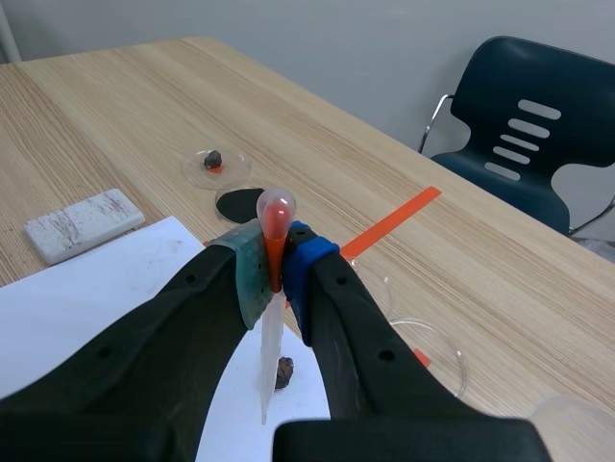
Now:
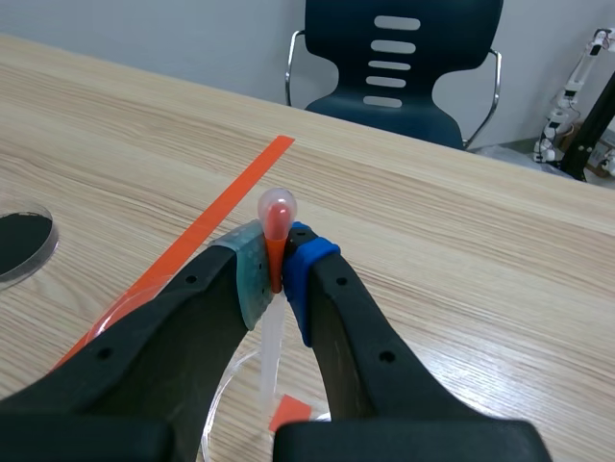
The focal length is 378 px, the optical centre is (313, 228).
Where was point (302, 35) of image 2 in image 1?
[450, 98]
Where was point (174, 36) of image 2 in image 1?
[344, 73]
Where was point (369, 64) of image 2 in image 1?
[501, 136]
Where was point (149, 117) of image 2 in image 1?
[341, 146]
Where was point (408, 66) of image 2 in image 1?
[537, 148]
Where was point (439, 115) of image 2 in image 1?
[553, 199]
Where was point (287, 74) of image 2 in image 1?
[428, 127]
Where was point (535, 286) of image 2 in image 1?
[599, 349]
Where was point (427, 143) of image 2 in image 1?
[541, 224]
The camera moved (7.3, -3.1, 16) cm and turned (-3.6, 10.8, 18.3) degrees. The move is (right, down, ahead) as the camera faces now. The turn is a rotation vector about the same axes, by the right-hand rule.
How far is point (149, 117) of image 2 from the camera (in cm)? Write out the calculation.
In image 1: (341, 146)
Lens distortion: small
With the camera's turn undone = (341, 146) rotated by (3.6, -10.8, -18.3) degrees = (239, 127)
Disparity in x = 239 - 149 = 90 px
Pixels from centre = 239 - 313 = -74 px
Depth = (focal length · move right - pixels from centre · move ahead) / disparity = (378 · 7.3 - (-74) · 16) / 90 = (2759.4 - (-1184)) / 90 = 3943.4 / 90 = 43.8 cm
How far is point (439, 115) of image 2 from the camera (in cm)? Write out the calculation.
In image 1: (553, 199)
Lens distortion: small
With the camera's turn undone = (553, 199) rotated by (3.6, -10.8, -18.3) degrees = (444, 121)
Disparity in y = 121 - 115 = 6 px, too small to triangulate
Depth ≈ 103.1 cm
